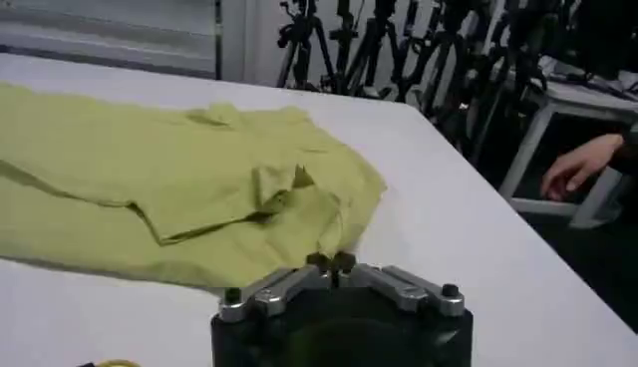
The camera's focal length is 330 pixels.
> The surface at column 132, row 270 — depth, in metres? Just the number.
0.223
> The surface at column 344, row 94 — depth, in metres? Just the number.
1.235
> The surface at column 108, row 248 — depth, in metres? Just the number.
0.234
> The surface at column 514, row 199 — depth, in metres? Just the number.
1.471
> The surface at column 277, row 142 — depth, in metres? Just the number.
0.427
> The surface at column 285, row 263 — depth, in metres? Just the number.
0.246
